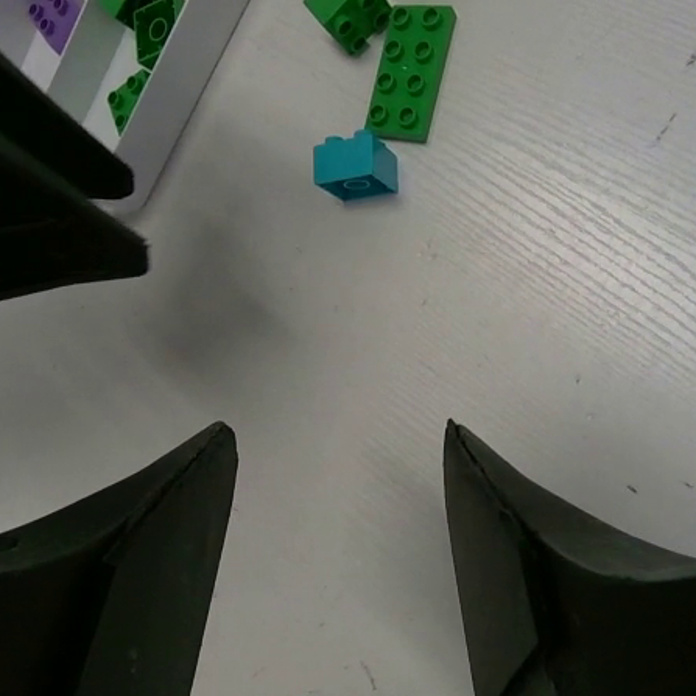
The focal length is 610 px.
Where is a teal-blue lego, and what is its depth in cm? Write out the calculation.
Location: (355, 167)
Endpoints: (315, 172), (396, 158)
Span in the image = √((396 - 315)² + (172 - 158)²) = 82 px
Actual span ≈ 4.2 cm
Distance = focal length × actual span / span in the image = 610 × 4.2 / 82 = 31.2 cm
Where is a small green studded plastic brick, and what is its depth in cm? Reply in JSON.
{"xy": [418, 42], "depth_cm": 29.3}
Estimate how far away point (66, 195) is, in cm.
19.8
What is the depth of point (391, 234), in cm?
31.1
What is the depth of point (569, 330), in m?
0.274
